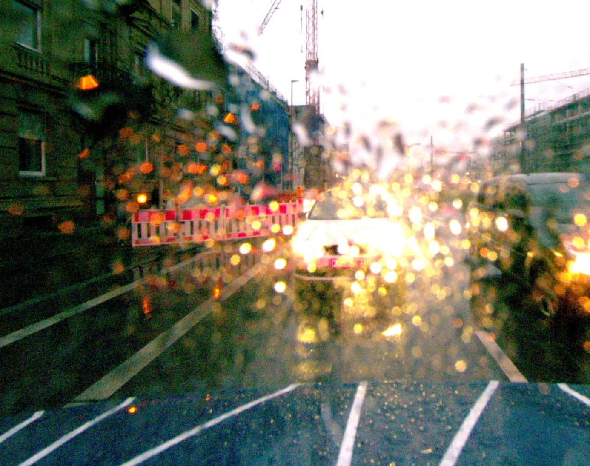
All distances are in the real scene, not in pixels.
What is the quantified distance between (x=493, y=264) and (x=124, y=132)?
14.8 m

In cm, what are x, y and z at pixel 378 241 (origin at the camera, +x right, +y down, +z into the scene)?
(128, 13, 566)

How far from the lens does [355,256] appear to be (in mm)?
5431

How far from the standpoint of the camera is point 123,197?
14513 millimetres

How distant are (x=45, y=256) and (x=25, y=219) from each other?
300 centimetres

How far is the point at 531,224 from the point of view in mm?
5285

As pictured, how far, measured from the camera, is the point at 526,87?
23359 mm

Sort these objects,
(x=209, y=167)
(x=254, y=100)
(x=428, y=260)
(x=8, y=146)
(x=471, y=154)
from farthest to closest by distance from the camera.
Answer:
(x=471, y=154)
(x=254, y=100)
(x=209, y=167)
(x=8, y=146)
(x=428, y=260)

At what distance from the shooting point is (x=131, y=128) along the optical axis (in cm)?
1605

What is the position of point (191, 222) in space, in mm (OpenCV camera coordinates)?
(-2529, -332, 10759)

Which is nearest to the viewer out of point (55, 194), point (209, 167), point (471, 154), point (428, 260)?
point (428, 260)

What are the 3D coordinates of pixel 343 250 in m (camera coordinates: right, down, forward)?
(0.75, 0.24, 5.55)

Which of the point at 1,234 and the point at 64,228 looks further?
the point at 64,228

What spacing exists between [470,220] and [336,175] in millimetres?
29968

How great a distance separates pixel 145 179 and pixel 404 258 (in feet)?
49.0

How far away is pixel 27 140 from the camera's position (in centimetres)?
1231

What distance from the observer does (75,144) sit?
13.7m

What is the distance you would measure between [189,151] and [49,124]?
9041 mm

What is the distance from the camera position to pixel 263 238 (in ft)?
37.3

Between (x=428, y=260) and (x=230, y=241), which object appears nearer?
(x=428, y=260)

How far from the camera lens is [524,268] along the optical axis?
4357mm

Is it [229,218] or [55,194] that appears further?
[55,194]

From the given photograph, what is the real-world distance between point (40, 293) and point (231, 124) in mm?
21943
